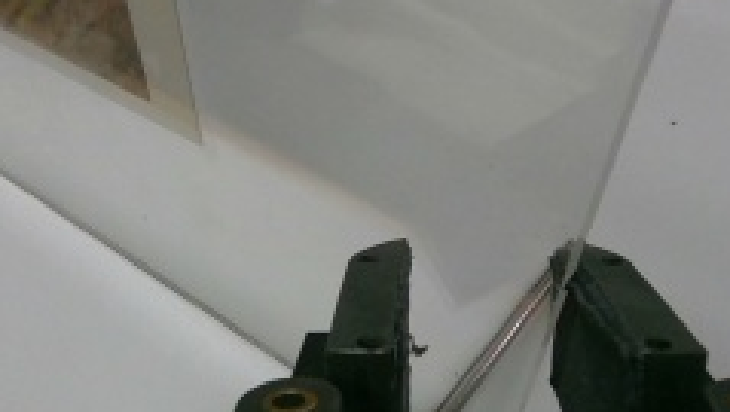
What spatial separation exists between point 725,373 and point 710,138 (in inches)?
3.00

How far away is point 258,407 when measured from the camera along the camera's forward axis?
7.0cm

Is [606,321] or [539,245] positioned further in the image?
[539,245]

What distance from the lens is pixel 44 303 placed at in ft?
0.578

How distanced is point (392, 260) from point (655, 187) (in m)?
0.111

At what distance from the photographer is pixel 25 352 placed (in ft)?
0.550

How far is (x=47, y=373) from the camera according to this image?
0.536 feet

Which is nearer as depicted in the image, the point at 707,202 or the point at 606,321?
the point at 606,321

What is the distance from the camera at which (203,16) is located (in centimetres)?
24.3

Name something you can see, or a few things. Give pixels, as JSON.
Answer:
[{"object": "metal standoff pin", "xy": [490, 352]}]

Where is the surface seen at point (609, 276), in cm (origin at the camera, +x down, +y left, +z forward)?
(1.0, -3.5, 9.1)

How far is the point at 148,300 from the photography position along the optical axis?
0.569ft

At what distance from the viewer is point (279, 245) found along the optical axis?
0.182 meters

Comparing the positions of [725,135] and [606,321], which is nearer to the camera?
[606,321]

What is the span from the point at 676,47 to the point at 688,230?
76mm

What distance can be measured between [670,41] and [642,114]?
0.038m

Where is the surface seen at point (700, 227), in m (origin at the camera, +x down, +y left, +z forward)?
(0.006, -0.090, 0.170)

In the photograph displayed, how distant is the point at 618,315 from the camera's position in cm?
7.9
